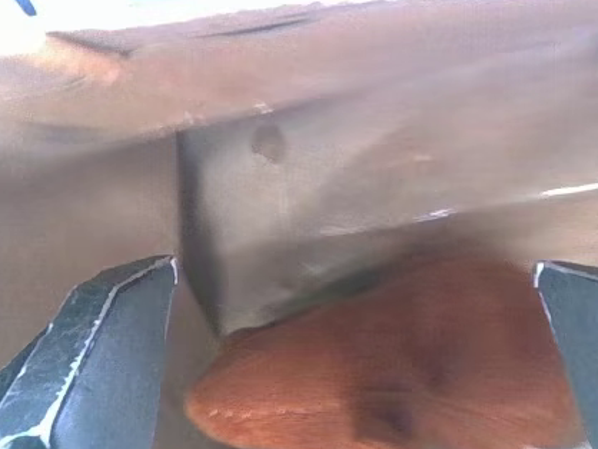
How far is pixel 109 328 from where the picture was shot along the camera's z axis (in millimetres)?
76

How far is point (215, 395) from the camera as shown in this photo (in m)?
0.159

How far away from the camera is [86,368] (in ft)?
0.225

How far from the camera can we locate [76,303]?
0.259 ft

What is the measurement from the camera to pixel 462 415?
0.143m

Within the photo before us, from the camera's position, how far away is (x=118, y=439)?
0.076 m

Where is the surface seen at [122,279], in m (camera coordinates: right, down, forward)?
(-0.027, 0.008, 0.087)

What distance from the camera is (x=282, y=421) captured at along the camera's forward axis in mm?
152

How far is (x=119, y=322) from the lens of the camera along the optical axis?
79 mm

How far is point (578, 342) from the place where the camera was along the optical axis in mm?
95
